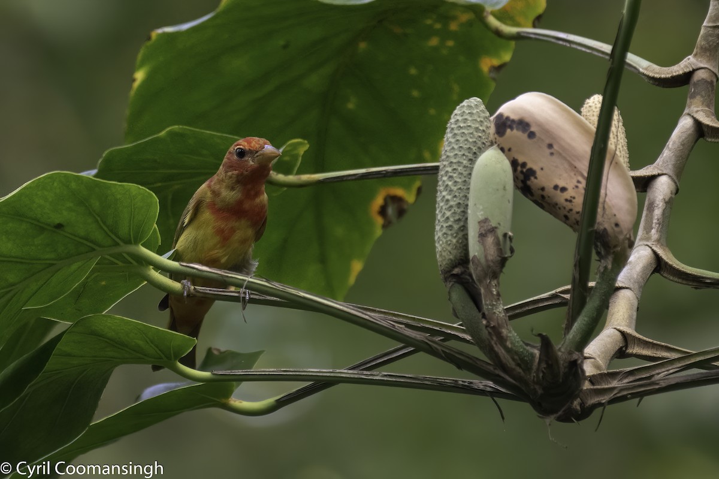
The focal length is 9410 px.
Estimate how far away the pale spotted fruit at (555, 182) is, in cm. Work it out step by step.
Edges: (497, 110), (633, 245)
Real size ≈ 11.7 cm
Size in pixels = √((633 - 497)² + (245 - 110)²) = 192 px
Distance from the camera = focal length · real size / size in pixels = 9410 · 11.7 / 192 = 573.4 cm
